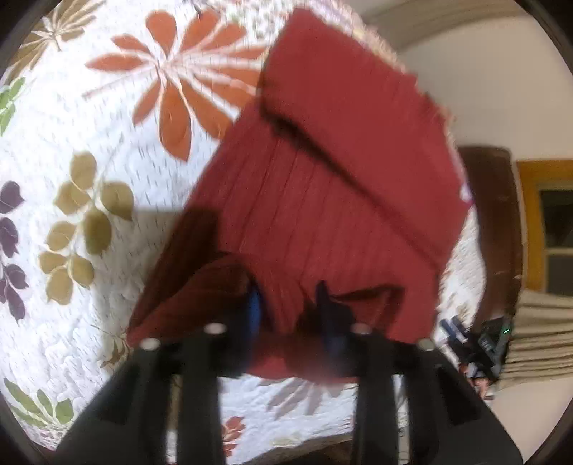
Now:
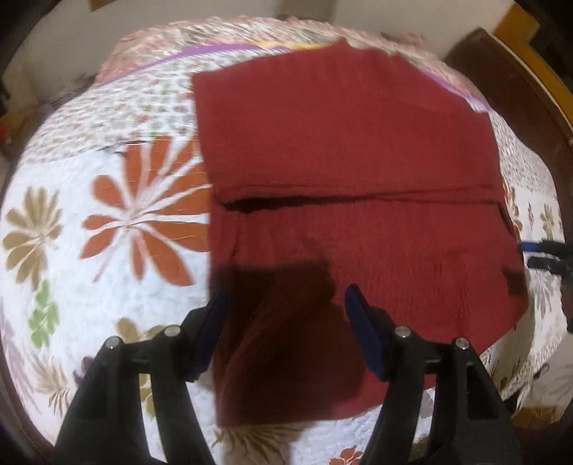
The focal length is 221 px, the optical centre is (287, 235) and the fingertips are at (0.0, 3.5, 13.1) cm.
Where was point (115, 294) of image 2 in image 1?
[96, 123]
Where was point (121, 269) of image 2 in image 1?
[121, 101]
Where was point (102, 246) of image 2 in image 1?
[118, 68]
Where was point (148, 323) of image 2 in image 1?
[112, 174]
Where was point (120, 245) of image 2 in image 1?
[138, 79]
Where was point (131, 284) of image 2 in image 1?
[123, 121]
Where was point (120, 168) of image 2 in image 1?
[188, 19]
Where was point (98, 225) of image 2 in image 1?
[130, 47]
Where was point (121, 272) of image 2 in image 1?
[119, 104]
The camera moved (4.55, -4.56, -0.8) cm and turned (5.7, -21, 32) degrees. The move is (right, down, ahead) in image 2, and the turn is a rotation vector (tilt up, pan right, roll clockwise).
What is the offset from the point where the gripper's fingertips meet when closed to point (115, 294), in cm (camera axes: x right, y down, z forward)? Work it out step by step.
Same point in image 1: (96, 123)
Lens distortion: too large to triangulate
Depth ≈ 13.8 cm
Right of the camera ≈ -14.4 cm
Down from the camera ≈ 5.0 cm
Offset = (right, down, depth) - fingertips = (-14.4, 5.0, 13.8) - (0.0, 3.5, 13.1) = (-14.4, 1.5, 0.7) cm
Between the fingers? no
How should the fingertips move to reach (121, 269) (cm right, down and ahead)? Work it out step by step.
Same point in image 1: (121, 101)
Lens distortion: too large to triangulate
Depth ≈ 14.6 cm
Right of the camera ≈ -14.1 cm
Down from the camera ≈ 2.9 cm
Offset = (right, down, depth) - fingertips = (-14.1, 2.9, 14.6) - (0.0, 3.5, 13.1) = (-14.1, -0.6, 1.5) cm
Between the fingers? no
